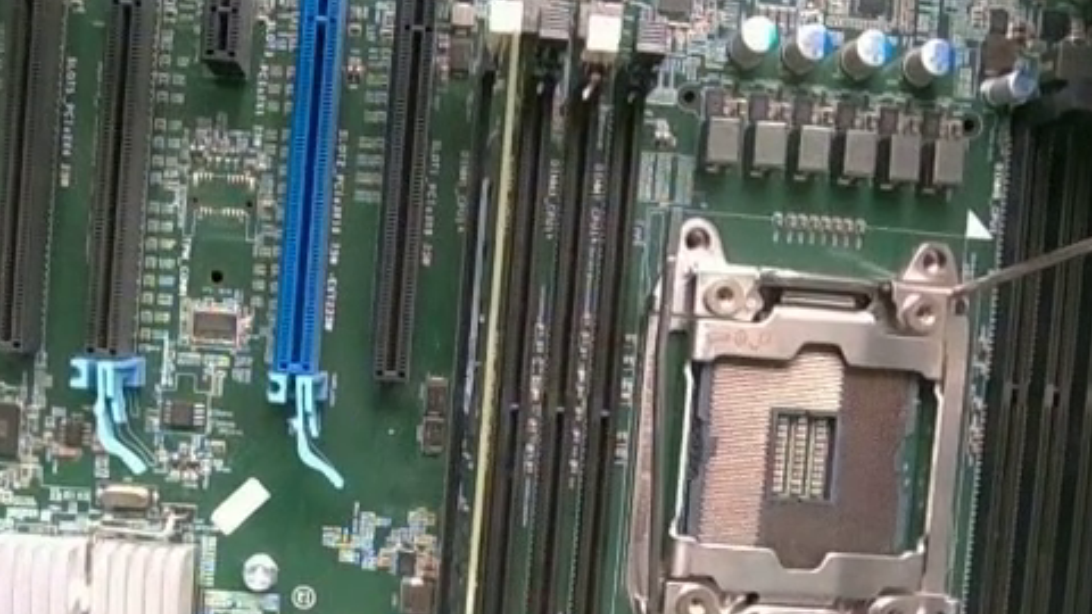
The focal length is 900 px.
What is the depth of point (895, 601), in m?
0.20
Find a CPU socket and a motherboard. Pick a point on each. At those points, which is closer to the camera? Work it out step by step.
CPU socket: at (797, 524), depth ≈ 20.5 cm
Motherboard: at (483, 210), depth ≈ 18.3 cm
Comparison: 18.3 < 20.5
Closer: motherboard
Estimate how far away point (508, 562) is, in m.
0.20
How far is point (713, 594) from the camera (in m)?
0.20
